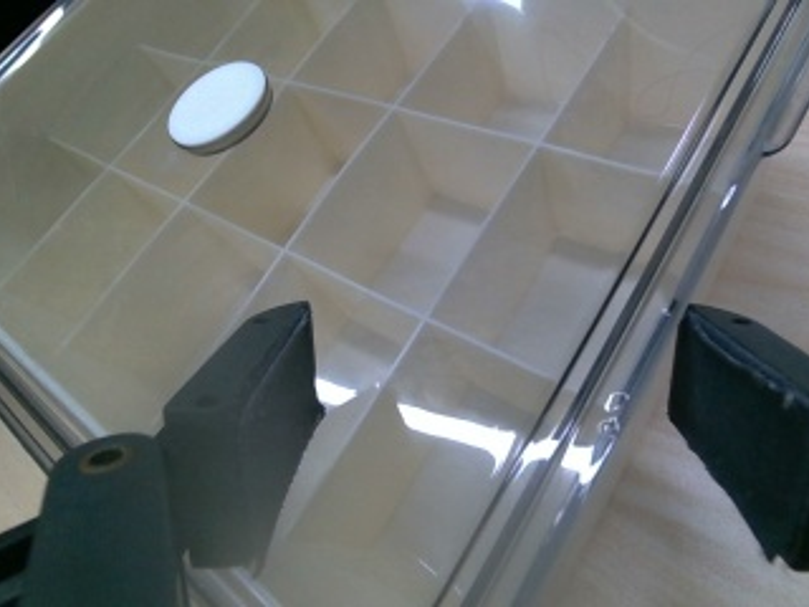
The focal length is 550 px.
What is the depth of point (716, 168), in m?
0.102
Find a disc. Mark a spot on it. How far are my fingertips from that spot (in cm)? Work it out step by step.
Where the fingertips would meet: pixel (487, 335), depth ~ 11.2 cm
Disc: pixel (218, 107), depth ~ 16.6 cm
Ahead = object depth - fingertip depth = 16.6 - 11.2 = 5.4 cm
Right of the fingertips ~ -7.7 cm
Down from the fingertips ~ -6.6 cm
Total distance = sqrt(ahead**2 + right**2 + down**2) = sqrt(5.4**2 + (-7.7)**2 + (-6.6)**2) = 11.5 cm
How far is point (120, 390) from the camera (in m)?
0.190
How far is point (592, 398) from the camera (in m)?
0.089
